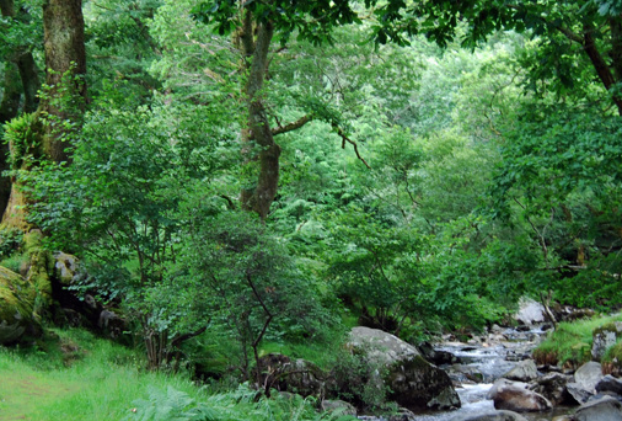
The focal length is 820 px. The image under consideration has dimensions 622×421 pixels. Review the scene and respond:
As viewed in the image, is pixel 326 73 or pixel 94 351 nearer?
pixel 94 351

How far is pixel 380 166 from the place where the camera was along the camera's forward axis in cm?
2626

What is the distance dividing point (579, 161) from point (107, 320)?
8.17 m

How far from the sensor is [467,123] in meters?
29.4

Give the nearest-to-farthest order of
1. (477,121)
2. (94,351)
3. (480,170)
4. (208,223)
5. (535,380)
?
(208,223)
(94,351)
(535,380)
(480,170)
(477,121)

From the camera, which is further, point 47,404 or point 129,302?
point 129,302

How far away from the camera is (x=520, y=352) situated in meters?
22.6

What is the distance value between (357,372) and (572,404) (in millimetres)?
5728

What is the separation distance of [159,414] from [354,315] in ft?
35.9

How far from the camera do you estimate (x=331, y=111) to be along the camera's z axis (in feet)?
58.4

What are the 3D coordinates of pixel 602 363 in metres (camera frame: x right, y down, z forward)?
(6.24, 3.28, 17.75)

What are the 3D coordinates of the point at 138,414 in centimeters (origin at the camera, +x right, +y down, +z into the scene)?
(-169, 198, 793)

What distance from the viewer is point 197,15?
6837 mm

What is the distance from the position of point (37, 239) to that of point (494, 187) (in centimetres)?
767

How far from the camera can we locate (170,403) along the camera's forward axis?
7945mm

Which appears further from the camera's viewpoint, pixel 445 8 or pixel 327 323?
pixel 327 323

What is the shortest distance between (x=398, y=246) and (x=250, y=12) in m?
8.33

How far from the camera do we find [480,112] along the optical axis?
93.1 feet

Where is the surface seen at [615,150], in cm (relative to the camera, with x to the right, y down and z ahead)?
(362, -71, 991)

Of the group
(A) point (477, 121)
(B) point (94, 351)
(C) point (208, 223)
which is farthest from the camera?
(A) point (477, 121)

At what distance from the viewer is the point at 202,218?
1039 centimetres

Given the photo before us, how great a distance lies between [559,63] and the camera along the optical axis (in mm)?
10675

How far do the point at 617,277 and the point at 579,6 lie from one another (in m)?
5.16
